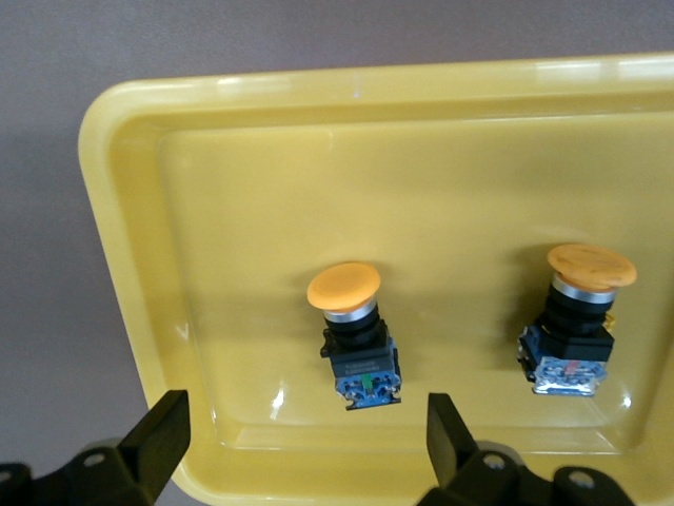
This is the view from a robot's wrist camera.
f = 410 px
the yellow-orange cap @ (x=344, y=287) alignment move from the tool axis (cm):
right by 1 and up by 4
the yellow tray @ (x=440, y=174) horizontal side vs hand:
right
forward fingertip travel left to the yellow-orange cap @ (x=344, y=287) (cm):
5
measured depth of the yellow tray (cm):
21
